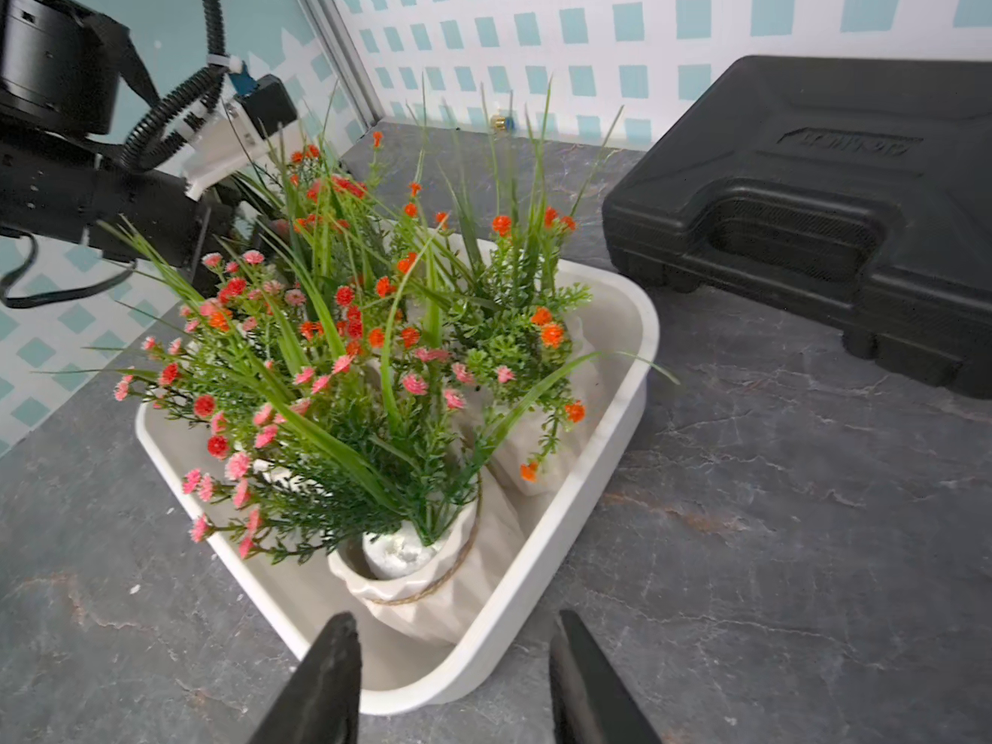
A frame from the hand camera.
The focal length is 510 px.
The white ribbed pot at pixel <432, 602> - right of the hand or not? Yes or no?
No.
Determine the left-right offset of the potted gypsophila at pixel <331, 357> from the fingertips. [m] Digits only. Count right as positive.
-0.06
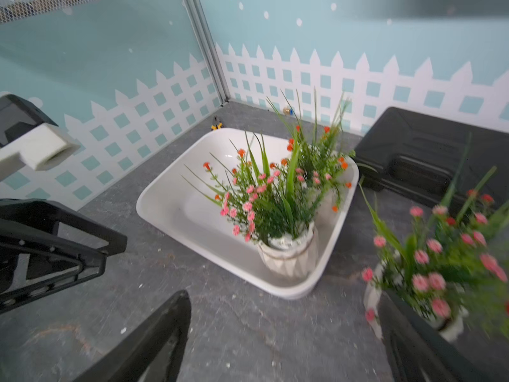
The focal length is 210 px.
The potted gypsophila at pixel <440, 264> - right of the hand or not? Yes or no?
Yes.
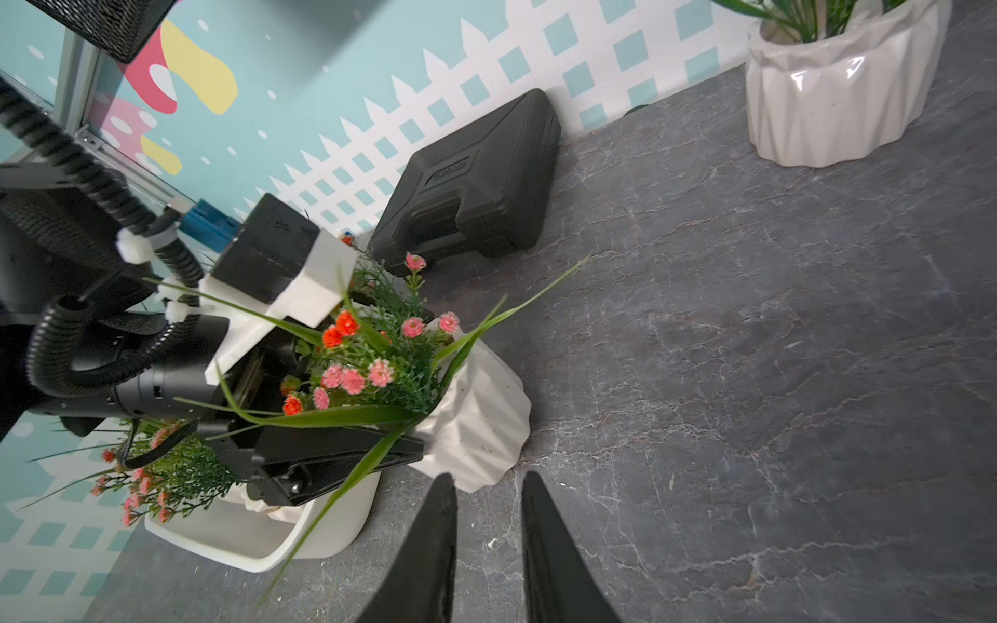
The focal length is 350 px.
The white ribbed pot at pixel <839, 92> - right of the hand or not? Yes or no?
Yes.
